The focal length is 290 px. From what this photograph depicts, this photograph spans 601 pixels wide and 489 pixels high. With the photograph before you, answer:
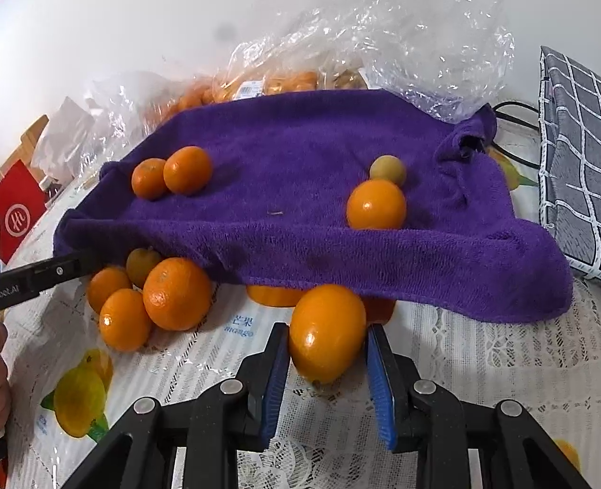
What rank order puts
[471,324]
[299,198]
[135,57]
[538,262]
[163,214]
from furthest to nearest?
[135,57] → [163,214] → [299,198] → [471,324] → [538,262]

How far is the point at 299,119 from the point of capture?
0.940 ft

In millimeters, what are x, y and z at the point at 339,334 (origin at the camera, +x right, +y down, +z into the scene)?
(14, 34, 105)

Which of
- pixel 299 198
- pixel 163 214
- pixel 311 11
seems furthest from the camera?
pixel 311 11

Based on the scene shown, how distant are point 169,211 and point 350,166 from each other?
0.15 m

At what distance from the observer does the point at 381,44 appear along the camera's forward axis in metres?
0.26

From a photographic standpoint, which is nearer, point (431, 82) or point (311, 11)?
point (431, 82)

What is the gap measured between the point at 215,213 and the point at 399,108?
0.613 feet

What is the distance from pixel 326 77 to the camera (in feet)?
1.07

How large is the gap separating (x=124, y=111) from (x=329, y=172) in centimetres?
36.3

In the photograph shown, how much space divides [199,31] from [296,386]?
1.816ft

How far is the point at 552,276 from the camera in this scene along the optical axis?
0.315ft

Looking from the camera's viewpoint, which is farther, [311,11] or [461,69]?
[311,11]

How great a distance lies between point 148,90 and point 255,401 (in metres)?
0.47

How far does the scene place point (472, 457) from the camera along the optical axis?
7.8 cm

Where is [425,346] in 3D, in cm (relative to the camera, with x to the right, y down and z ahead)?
(5.5, 4.6, 11.6)

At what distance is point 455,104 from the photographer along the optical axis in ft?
0.65

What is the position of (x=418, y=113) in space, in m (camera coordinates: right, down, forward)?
(0.102, -0.118, 0.226)

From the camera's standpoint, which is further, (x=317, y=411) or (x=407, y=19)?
(x=407, y=19)

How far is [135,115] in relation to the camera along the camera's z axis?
364 millimetres

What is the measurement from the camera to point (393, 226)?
14.0 centimetres

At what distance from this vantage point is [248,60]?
0.38 m

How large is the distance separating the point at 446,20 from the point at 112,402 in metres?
0.40
